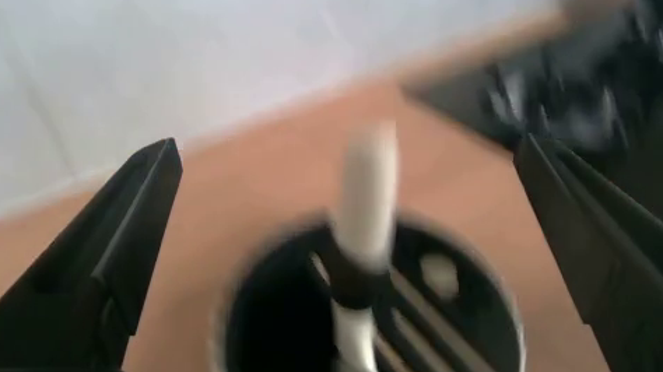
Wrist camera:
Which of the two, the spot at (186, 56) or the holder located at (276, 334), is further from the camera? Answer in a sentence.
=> The spot at (186, 56) is deeper.
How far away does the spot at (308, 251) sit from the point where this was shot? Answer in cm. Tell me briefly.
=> Around 24.1 centimeters.
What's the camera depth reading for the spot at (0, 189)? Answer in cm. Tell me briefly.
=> Approximately 57.0 centimeters.
